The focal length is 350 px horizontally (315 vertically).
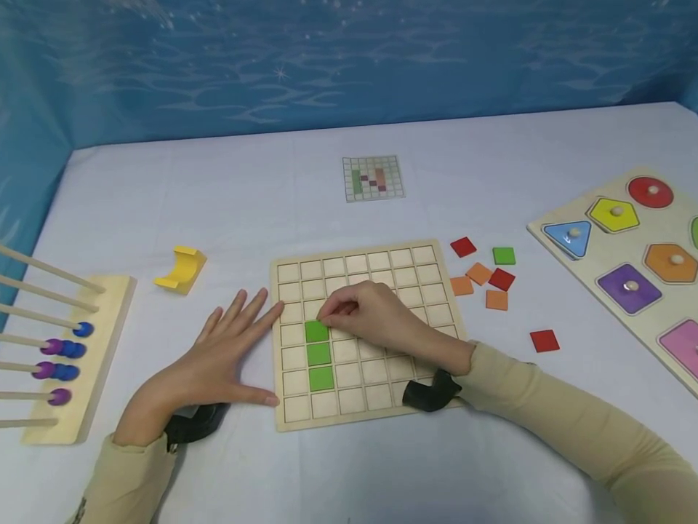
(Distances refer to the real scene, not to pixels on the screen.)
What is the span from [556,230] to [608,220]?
7.2 cm

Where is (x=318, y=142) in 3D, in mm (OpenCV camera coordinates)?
(-49, -213, 560)

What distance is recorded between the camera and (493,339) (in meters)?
0.392

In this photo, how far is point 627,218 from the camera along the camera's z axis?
43.9cm

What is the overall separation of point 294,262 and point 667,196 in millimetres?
515

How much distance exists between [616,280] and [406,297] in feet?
0.852

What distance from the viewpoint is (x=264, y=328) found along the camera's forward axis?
0.412 metres

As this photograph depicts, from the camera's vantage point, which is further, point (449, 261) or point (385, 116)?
point (385, 116)

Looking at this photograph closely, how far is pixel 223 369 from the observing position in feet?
1.204

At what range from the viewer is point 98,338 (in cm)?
42.4

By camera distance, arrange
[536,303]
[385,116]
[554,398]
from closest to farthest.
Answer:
[554,398]
[536,303]
[385,116]

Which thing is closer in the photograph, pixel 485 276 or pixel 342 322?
pixel 342 322

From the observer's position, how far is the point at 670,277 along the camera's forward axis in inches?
15.74

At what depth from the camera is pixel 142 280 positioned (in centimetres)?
47.0

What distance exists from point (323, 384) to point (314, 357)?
0.034 meters

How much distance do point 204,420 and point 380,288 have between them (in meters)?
0.230

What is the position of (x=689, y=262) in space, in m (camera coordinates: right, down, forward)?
(0.424, 0.001, 0.407)

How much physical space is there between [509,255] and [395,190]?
0.614ft

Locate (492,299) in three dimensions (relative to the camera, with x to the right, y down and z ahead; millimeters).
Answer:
(175, 51, 413)

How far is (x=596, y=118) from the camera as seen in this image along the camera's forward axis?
20.71 inches

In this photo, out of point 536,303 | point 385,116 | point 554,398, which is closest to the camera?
point 554,398

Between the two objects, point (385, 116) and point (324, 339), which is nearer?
point (324, 339)

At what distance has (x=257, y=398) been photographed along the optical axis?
376mm
